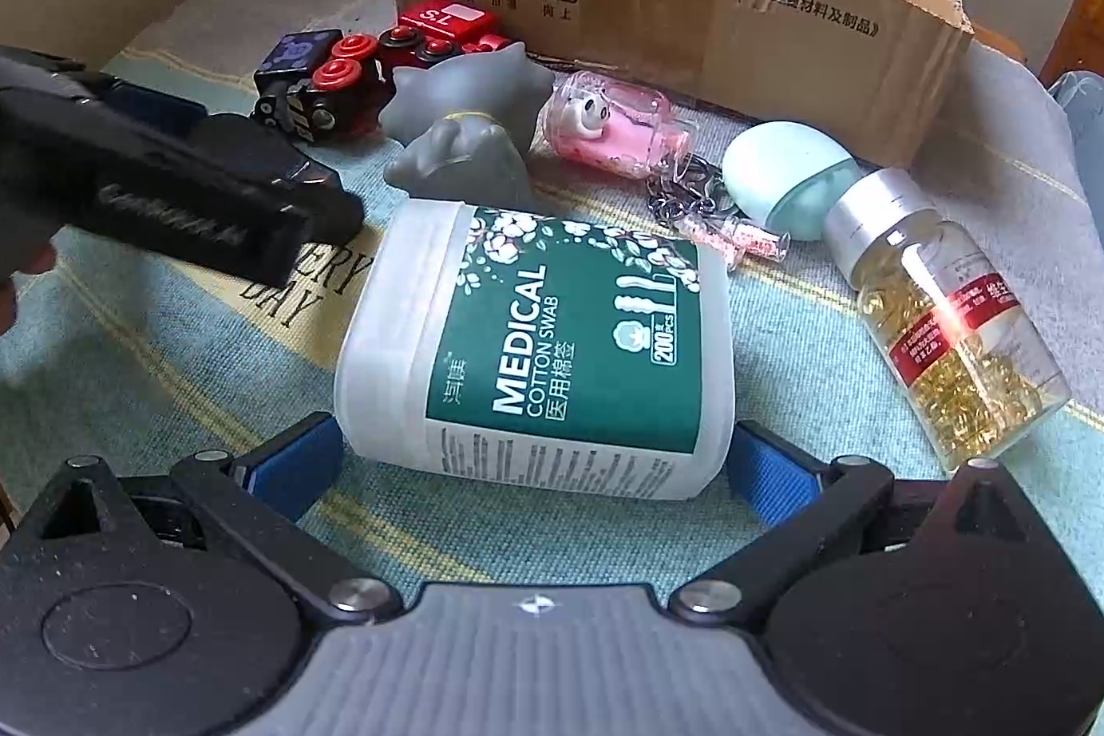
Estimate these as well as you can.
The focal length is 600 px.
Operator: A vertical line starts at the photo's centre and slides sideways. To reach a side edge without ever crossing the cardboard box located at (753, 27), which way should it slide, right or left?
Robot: left
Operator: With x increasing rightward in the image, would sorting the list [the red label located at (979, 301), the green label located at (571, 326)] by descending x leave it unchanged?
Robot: yes
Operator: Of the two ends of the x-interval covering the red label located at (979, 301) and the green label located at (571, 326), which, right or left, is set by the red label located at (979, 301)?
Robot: right
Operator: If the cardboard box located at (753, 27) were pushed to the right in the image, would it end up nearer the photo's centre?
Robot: no
